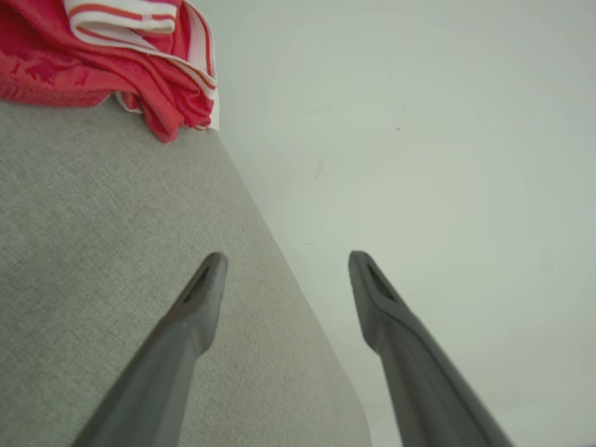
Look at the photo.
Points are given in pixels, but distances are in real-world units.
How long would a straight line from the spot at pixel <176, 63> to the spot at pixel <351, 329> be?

795 mm

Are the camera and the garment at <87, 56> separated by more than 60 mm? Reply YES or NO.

YES

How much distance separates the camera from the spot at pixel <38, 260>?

122 mm

